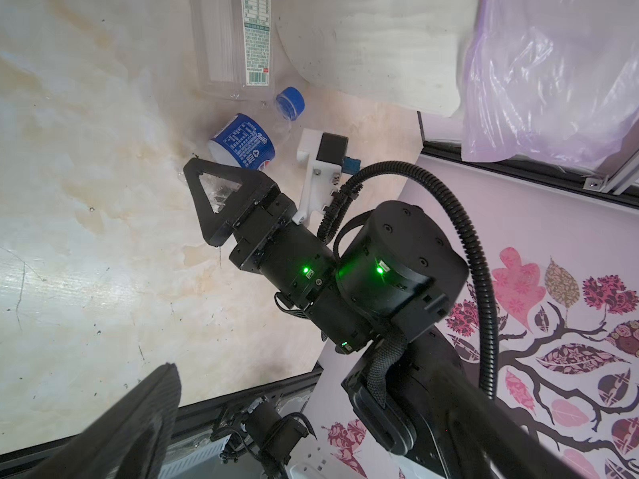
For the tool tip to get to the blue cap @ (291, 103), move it 0.8 cm to the left, 7.0 cm up and 26.5 cm forward.
